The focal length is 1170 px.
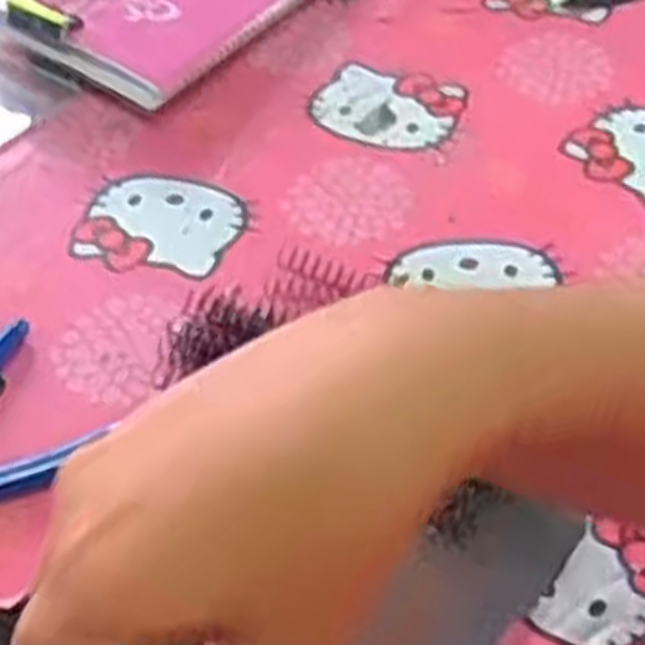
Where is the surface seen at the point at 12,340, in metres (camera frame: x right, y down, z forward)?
(-0.143, 0.009, 0.531)

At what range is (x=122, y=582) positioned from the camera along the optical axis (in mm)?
238

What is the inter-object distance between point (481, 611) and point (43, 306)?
24.4cm

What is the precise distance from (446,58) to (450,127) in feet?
0.206

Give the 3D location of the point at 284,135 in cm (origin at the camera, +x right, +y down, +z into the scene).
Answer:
(-2.1, -10.4, 64.6)

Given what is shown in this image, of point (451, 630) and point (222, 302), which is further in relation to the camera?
point (222, 302)

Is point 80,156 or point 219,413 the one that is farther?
point 80,156

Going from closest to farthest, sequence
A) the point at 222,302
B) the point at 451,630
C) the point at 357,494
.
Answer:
the point at 357,494, the point at 451,630, the point at 222,302

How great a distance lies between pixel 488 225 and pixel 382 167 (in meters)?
0.068

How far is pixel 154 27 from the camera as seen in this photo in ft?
2.174

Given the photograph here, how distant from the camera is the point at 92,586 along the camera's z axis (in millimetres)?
241

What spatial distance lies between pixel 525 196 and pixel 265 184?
0.135 m

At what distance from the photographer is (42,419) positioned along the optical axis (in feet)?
1.662

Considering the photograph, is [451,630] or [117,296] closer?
[451,630]

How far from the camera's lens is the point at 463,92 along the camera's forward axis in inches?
26.51

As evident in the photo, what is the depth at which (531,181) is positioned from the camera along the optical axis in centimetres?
62.7

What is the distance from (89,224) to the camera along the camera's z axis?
1.942ft

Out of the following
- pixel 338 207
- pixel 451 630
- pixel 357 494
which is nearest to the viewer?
pixel 357 494

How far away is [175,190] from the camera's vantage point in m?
0.608

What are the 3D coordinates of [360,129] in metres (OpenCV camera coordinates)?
(0.021, -0.107, 0.649)

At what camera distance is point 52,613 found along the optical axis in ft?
0.815

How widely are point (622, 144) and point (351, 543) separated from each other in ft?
1.486

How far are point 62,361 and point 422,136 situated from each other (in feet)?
0.790
